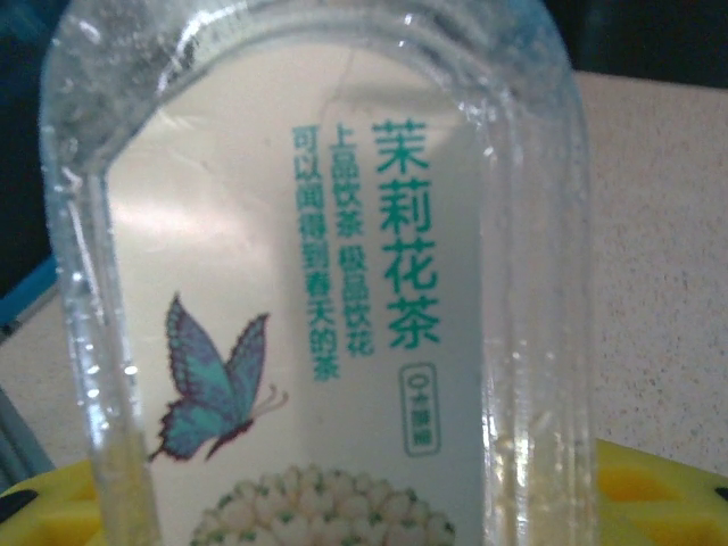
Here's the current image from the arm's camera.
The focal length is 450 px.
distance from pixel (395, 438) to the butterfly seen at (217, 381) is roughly 2.3 cm
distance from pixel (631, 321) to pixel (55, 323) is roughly 61.6 cm
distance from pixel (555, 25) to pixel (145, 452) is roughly 63.5 cm
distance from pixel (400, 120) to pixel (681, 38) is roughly 57.5 cm
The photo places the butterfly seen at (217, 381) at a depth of 5.5 cm.
